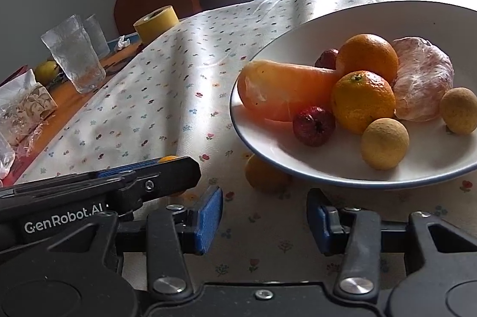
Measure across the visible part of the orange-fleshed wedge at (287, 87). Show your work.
Actual size ≈ 3.5 cm
Edge pixels: (283, 121), (291, 64)
Apparent size = √((291 - 283)² + (121 - 64)²) = 58 px
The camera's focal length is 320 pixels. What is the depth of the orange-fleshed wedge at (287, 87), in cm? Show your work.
Distance = focal length × actual size / apparent size = 320 × 3.5 / 58 = 19.3 cm
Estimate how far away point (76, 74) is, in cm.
45.3
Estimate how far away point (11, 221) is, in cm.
7.8
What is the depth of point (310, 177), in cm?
12.3
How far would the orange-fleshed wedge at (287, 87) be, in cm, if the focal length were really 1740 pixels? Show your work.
Distance = focal length × actual size / apparent size = 1740 × 3.5 / 58 = 105.0 cm
